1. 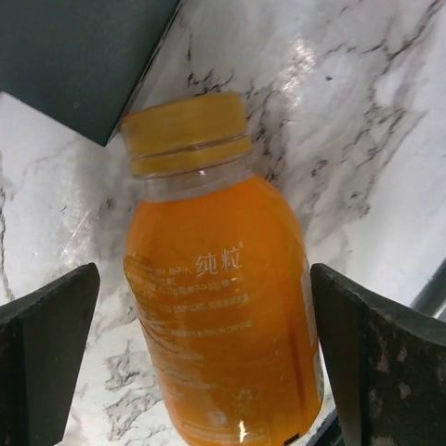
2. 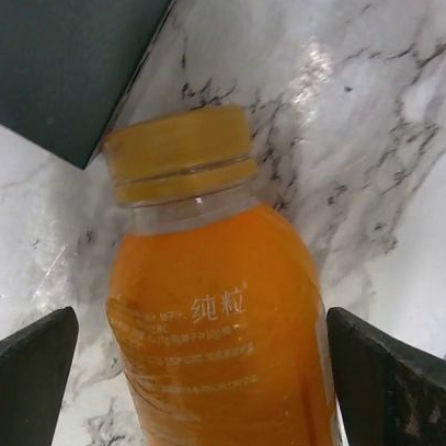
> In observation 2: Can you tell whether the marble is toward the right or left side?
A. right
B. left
A. right
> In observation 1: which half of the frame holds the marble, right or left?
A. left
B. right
B. right
